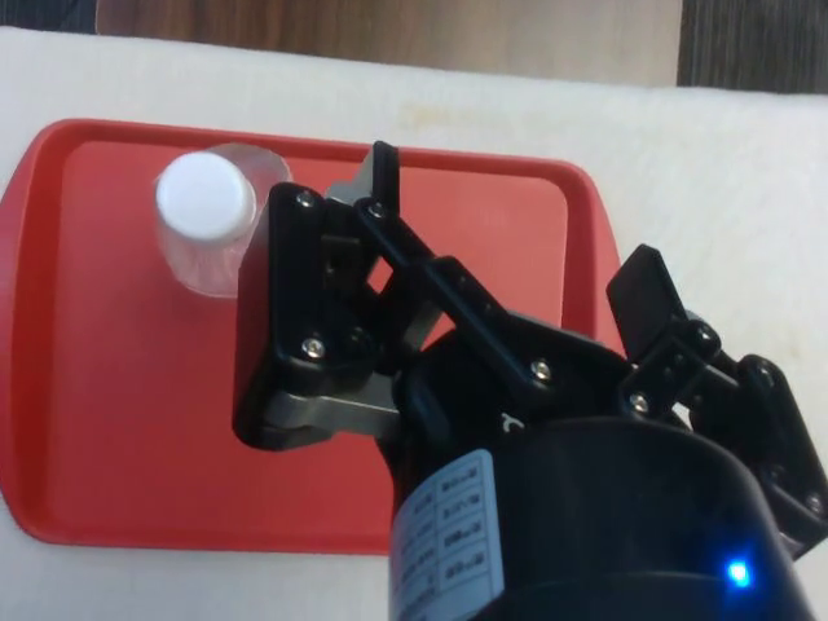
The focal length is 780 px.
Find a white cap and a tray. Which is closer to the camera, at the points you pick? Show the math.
White cap: at (205, 197), depth ~ 27.9 cm
Tray: at (122, 453), depth ~ 49.8 cm
Comparison: 27.9 < 49.8
Closer: white cap
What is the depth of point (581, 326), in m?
0.513
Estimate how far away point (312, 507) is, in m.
0.507
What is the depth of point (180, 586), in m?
0.502
